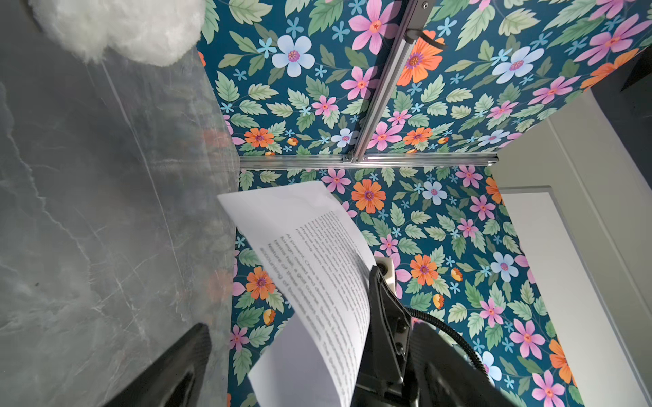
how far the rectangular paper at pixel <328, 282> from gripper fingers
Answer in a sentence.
I'd put it at 4.9 cm.
